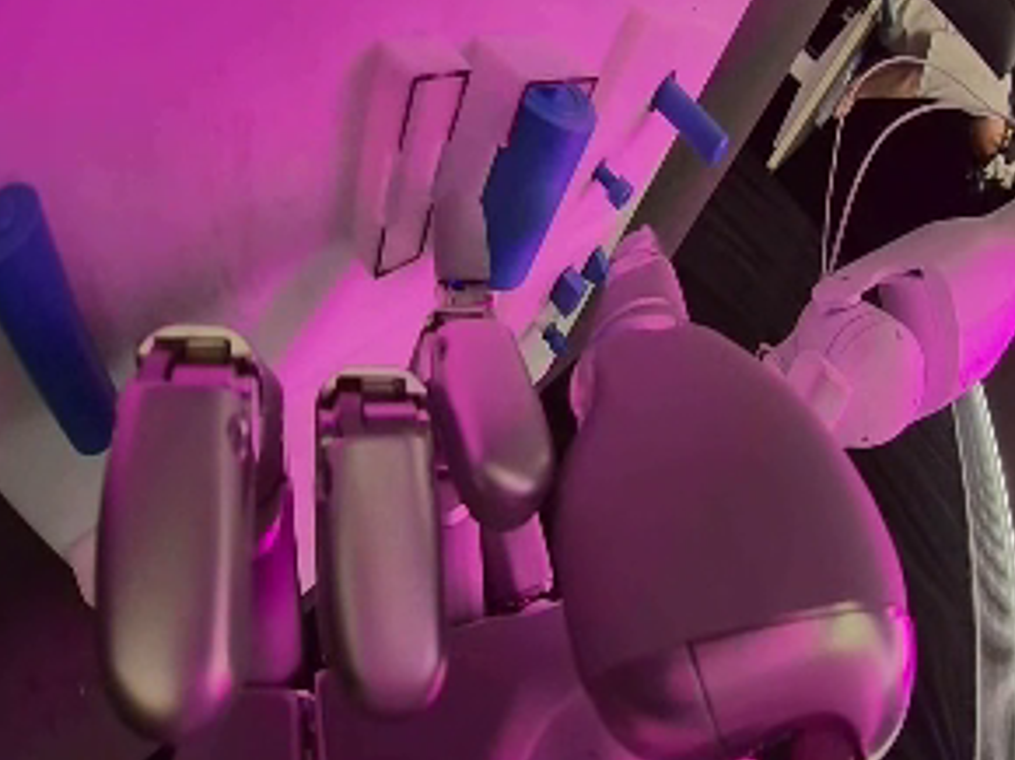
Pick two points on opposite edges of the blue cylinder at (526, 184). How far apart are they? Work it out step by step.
Real size ~ 2.2 cm
Edge pixels: (490, 168), (557, 198)
Size in pixels = sqrt((557 - 490)**2 + (198 - 168)**2) = 73 px
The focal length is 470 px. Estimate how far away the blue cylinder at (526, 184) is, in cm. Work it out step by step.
Distance from the camera = focal length * real size / size in pixels = 470 * 2.2 / 73 = 14.2 cm
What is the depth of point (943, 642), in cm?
125.8
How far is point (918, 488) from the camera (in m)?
1.67
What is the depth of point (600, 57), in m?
0.18
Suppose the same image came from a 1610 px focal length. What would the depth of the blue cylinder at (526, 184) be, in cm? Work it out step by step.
Distance from the camera = focal length * real size / size in pixels = 1610 * 2.2 / 73 = 48.5 cm
